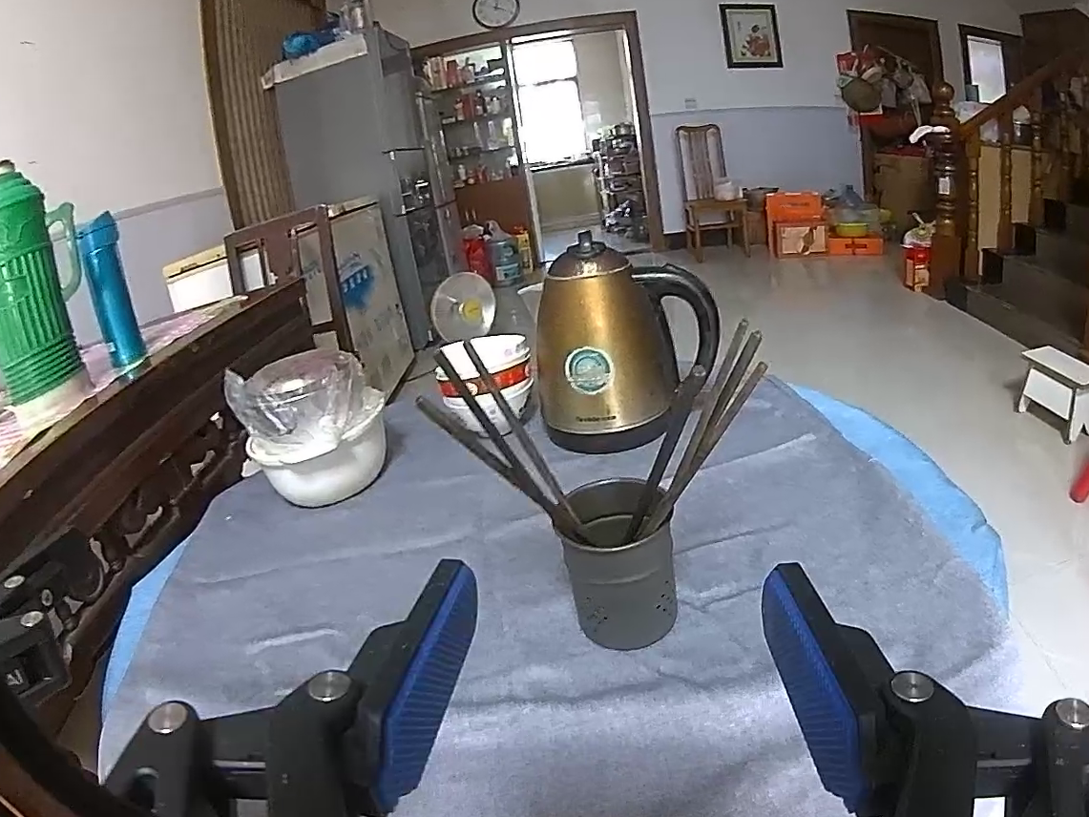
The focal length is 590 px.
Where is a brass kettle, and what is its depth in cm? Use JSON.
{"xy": [606, 368], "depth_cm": 61.9}
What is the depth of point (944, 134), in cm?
245.2
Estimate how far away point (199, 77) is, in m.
1.802
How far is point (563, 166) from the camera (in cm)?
471.2
